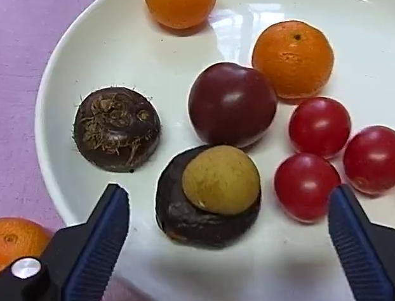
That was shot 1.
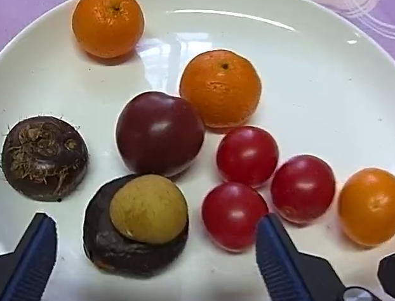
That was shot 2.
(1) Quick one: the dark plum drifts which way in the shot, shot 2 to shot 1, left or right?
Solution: Right.
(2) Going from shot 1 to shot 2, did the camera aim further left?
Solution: No.
